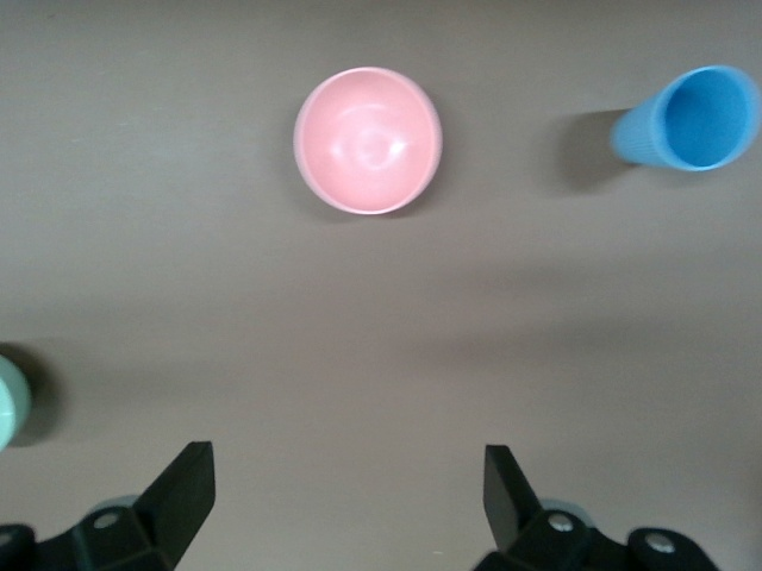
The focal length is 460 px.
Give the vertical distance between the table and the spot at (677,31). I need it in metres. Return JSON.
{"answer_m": 0.000}
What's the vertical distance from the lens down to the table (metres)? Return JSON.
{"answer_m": 0.511}
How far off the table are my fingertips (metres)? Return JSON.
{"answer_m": 0.362}
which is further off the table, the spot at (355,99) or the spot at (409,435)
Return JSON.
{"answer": "spot at (355,99)"}
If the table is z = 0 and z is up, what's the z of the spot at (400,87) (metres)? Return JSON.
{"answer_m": 0.042}
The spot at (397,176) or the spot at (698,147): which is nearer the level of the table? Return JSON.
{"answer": "spot at (397,176)"}
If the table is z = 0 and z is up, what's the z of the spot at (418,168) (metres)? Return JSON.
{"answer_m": 0.032}
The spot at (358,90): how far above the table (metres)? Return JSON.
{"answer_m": 0.031}
